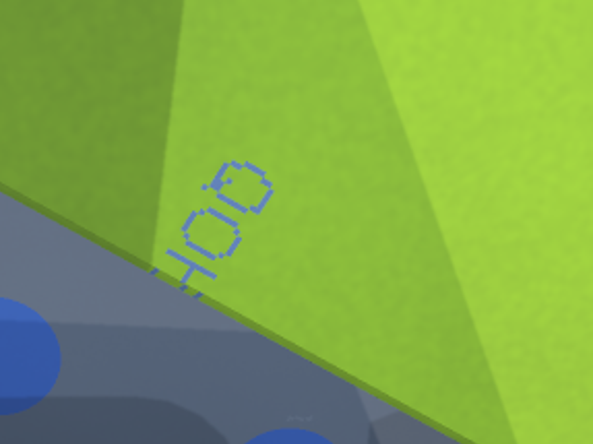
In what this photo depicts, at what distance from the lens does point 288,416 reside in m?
0.171

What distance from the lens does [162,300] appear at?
16.1cm

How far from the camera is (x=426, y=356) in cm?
6.6

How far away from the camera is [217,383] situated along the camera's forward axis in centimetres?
16.7

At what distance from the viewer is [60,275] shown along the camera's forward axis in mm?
157
